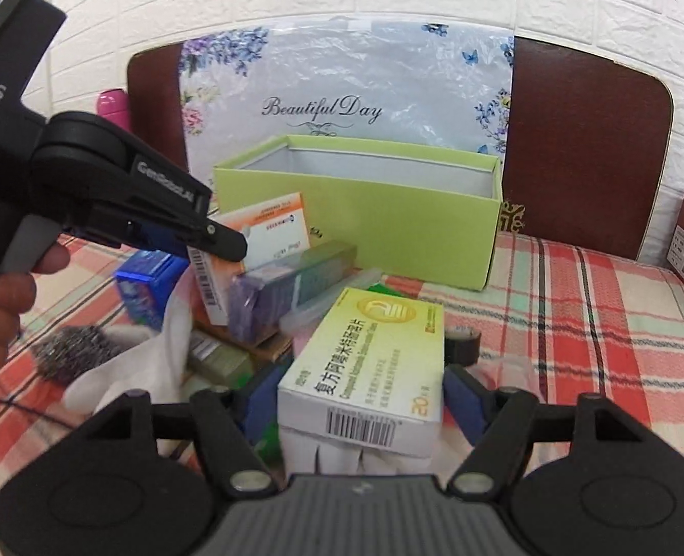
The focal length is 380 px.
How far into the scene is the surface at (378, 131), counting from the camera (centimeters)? 46
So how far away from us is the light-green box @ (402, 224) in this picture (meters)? 0.32
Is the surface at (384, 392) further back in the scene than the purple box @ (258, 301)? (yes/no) No
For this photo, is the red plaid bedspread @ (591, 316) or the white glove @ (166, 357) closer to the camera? white glove
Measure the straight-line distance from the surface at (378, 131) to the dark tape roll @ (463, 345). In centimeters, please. 32
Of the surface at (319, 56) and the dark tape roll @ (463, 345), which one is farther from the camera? surface at (319, 56)
